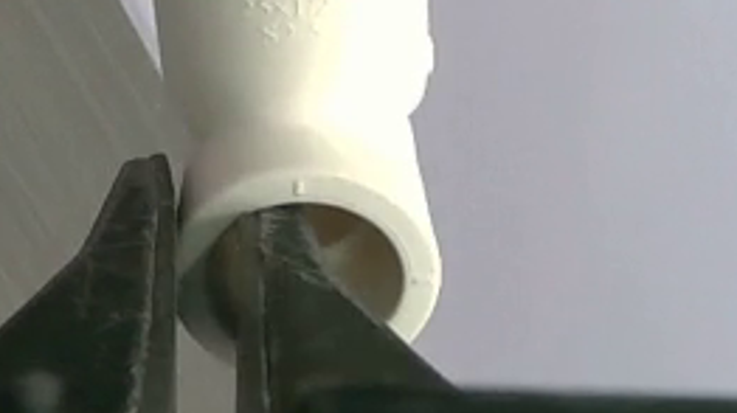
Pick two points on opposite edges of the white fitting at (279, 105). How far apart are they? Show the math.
Real size ≈ 2.8 cm
Opposite edges: (175, 109), (417, 102)
Size in the image = √((417 − 175)² + (109 − 102)²) = 242 px
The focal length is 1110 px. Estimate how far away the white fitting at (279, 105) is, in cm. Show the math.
Distance = focal length × real size ÷ size in the image = 1110 × 2.8 ÷ 242 = 12.8 cm
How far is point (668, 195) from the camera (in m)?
0.649
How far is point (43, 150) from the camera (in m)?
0.555
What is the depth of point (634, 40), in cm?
61.4
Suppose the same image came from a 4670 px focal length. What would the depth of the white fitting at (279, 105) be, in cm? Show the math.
Distance = focal length × real size ÷ size in the image = 4670 × 2.8 ÷ 242 = 54.0 cm
